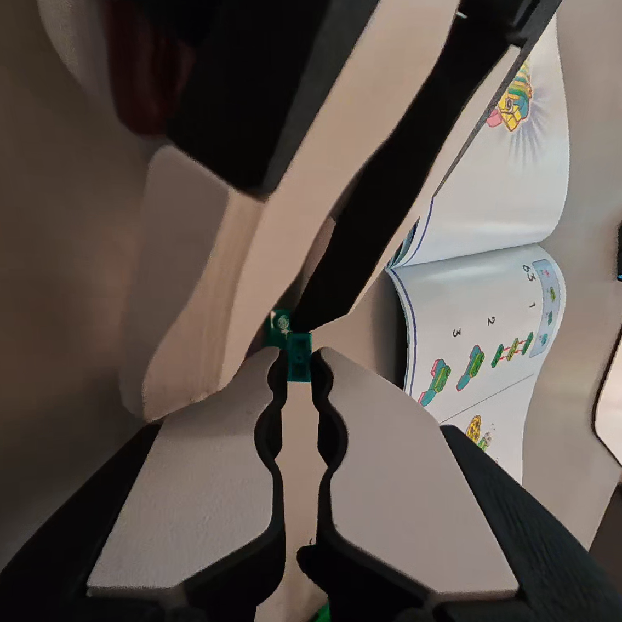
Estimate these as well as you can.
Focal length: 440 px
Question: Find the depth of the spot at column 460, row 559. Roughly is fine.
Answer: That's 6 cm.

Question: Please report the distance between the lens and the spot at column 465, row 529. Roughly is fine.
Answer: About 7 cm.

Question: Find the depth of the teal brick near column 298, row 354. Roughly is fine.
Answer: The depth is 13 cm.

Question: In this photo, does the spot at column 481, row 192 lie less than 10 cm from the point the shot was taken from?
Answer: no

